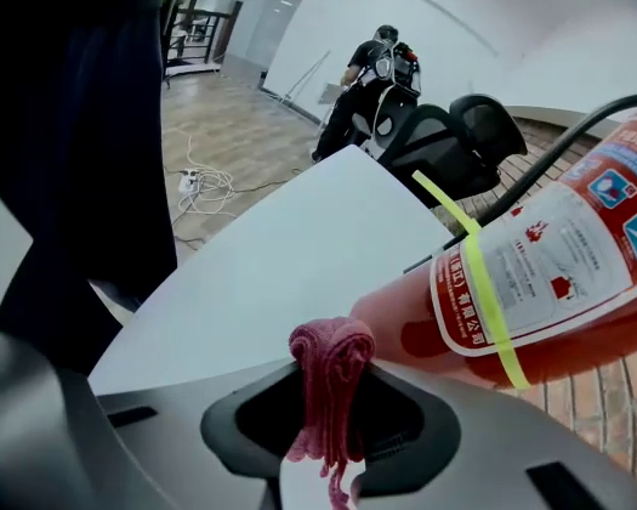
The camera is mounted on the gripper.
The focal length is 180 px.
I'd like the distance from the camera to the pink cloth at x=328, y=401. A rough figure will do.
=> 7 centimeters
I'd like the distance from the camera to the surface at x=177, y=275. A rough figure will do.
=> 15 centimeters
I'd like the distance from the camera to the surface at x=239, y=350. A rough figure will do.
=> 15 centimeters
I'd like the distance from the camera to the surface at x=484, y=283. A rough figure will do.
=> 8 centimeters
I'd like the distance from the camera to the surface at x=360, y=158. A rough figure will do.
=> 46 centimeters
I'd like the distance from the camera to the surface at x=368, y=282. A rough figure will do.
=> 25 centimeters
